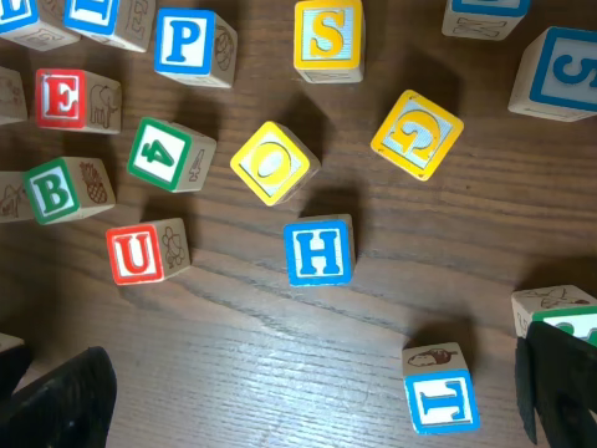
If an object sitting exactly at the photo's centre swapped places with the block near [572, 60], which way would the block near [572, 60] move, right or left?
A: right B: left
Answer:
B
Turn this photo 90° to the right: does the yellow cube near [421, 130] end up above or below the block near [572, 60]?
A: below B: above
Answer:
B
Which direction, right or left, would the yellow cube near [421, 130] travel in this view if relocated farther from the gripper on the same side?
A: right B: left
Answer:
A
